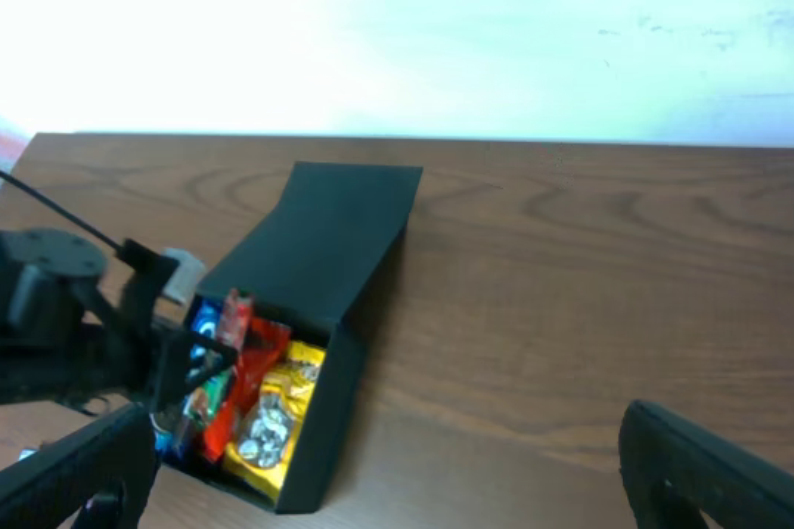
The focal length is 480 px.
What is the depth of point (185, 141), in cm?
83.0
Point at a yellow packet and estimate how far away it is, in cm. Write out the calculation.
Position in the image: (259, 452)
Edges: (248, 483), (299, 341)
Apparent span = sqrt((299 - 248)**2 + (483 - 341)**2) = 151 px
True span ~ 15.0 cm
Depth = focal length * true span / apparent span = 480 * 15.0 / 151 = 47.7 cm
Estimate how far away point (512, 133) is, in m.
0.603
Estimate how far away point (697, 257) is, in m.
0.465
